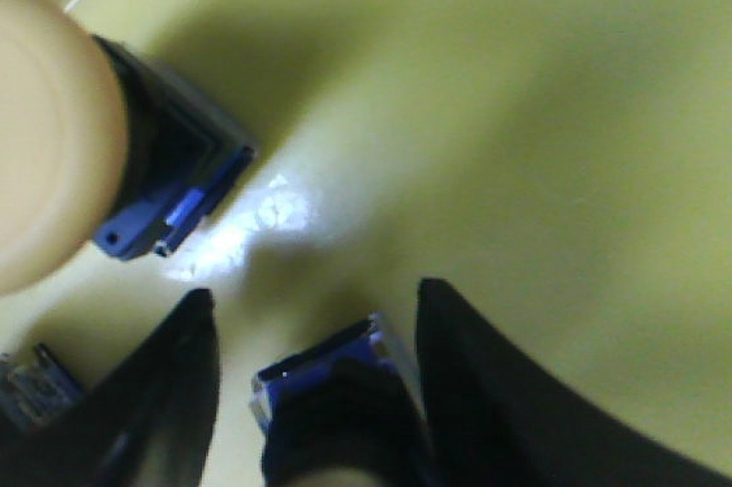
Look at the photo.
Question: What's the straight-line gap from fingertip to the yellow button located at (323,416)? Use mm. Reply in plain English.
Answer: The yellow button located at (323,416) is 14 mm away.

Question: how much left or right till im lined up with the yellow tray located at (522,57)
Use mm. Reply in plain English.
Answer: Best guess: 43 mm to the right.

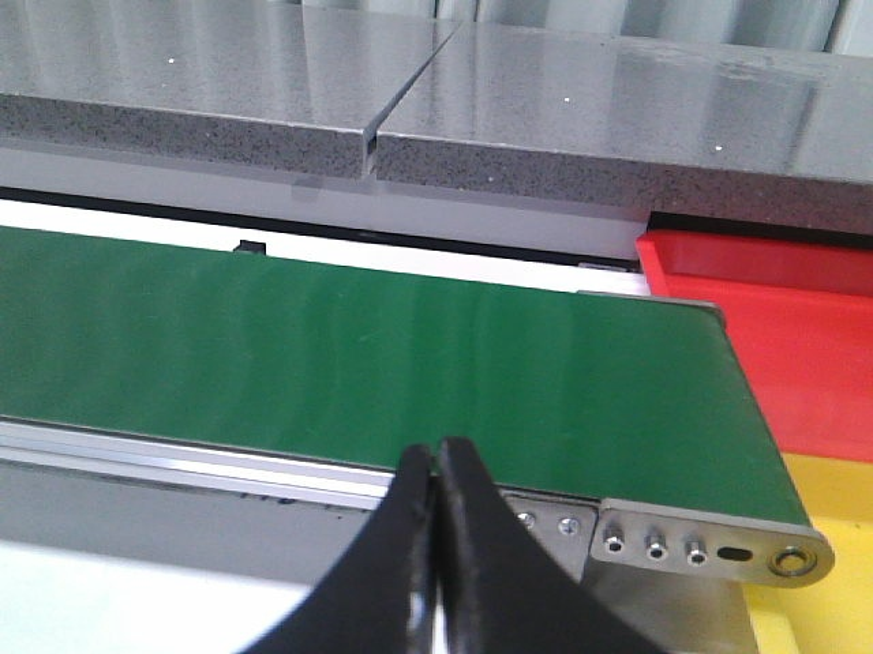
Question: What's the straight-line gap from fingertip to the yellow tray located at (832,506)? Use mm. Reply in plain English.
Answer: The yellow tray located at (832,506) is 290 mm away.

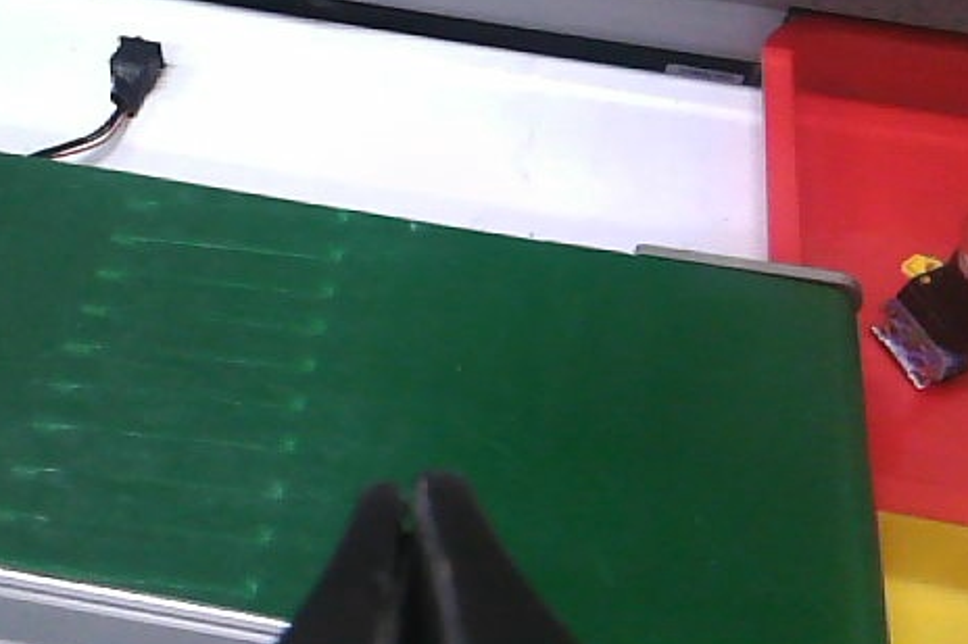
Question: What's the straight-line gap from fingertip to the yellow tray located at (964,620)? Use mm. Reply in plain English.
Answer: The yellow tray located at (964,620) is 324 mm away.

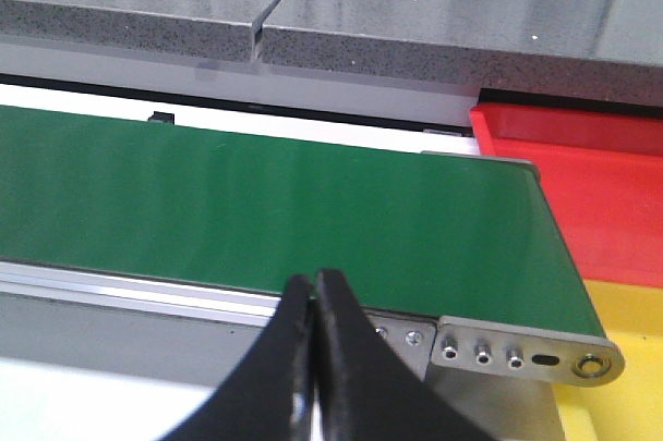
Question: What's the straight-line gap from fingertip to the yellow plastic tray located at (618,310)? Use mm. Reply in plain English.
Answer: The yellow plastic tray located at (618,310) is 285 mm away.

